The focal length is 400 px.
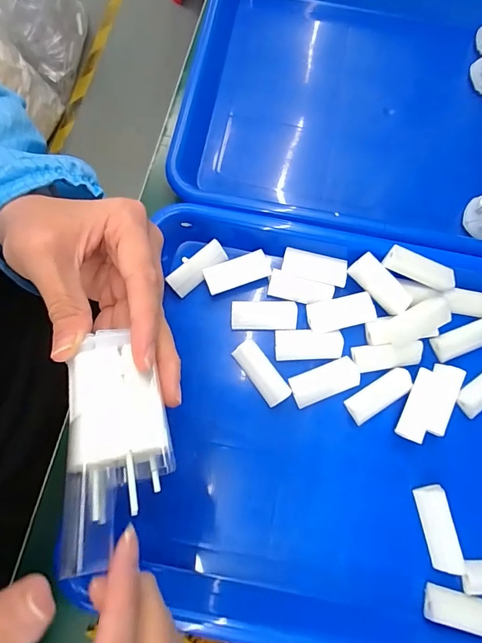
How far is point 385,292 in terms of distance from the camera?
0.890ft

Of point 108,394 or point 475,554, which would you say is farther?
point 475,554

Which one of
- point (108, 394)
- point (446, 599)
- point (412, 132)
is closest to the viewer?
point (108, 394)

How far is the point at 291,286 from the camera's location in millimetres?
280

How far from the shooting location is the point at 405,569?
0.259 meters

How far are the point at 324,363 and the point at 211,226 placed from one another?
12.5 centimetres

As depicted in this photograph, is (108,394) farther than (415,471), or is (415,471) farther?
(415,471)

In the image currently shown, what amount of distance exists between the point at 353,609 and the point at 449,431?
0.402 ft

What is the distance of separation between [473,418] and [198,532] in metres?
0.195

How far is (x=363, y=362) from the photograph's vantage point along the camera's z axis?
0.276 meters

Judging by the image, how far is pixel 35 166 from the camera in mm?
234

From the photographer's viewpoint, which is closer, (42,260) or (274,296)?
(42,260)

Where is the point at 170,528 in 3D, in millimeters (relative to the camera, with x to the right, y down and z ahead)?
(-43, 126, 263)

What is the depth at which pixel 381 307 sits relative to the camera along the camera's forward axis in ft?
0.906

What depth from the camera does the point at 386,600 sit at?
252 mm

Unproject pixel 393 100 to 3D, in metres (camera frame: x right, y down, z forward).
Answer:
(0.132, -0.192, 0.318)

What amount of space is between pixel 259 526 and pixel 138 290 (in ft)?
0.577

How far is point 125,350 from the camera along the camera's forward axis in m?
0.181

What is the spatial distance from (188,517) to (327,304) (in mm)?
165

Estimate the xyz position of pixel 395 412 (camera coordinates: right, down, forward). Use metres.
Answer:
(0.105, 0.059, 0.270)

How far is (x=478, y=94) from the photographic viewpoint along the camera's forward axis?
1.036 feet

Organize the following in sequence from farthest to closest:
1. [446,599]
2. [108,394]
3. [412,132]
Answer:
[412,132] > [446,599] > [108,394]

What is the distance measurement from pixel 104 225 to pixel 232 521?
7.78 inches
